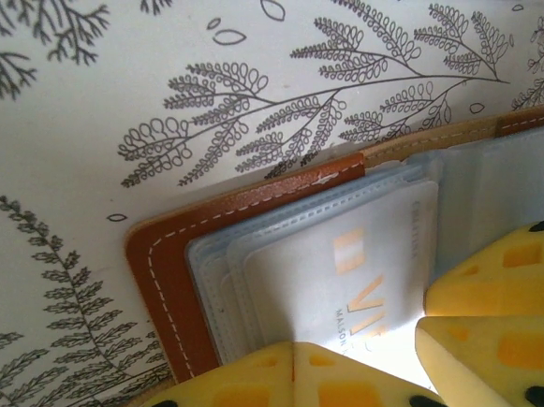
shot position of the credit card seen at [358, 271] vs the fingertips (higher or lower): Higher
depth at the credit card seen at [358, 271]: 93 mm
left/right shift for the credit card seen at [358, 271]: Right 17 mm
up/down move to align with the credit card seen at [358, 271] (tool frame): Up 20 mm
